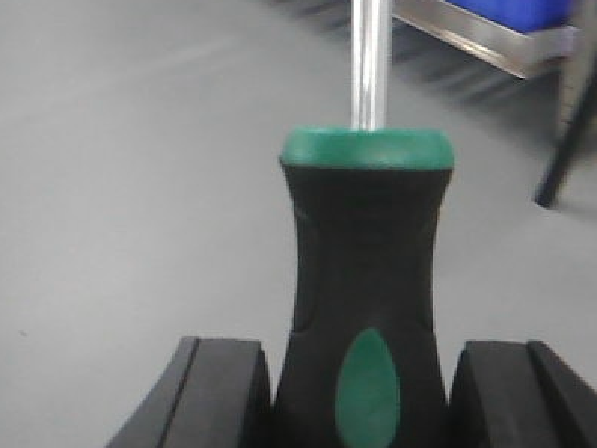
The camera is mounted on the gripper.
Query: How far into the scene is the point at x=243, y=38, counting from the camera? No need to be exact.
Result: 2.64 meters
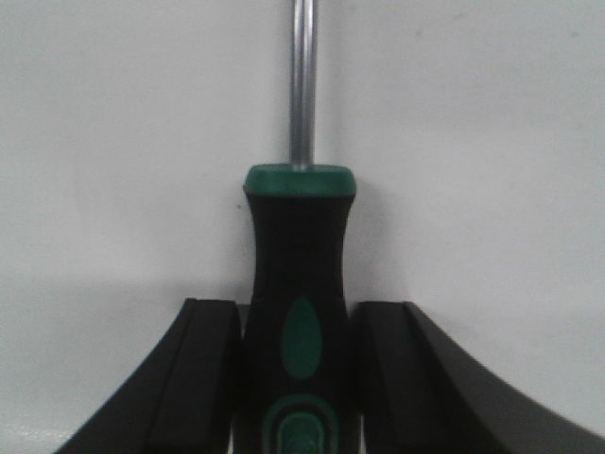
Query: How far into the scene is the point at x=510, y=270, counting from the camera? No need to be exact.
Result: 0.12 meters
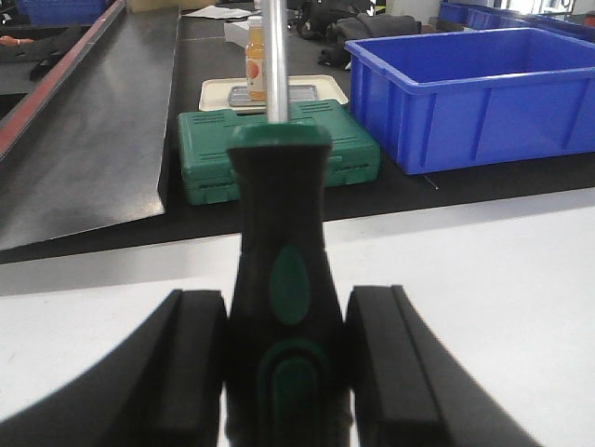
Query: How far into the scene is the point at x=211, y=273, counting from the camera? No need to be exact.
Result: 0.68 meters
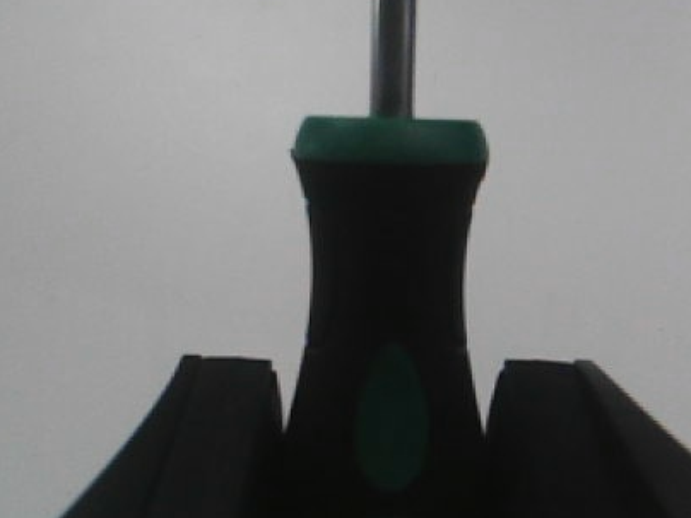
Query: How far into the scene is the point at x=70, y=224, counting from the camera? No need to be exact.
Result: 0.42 meters
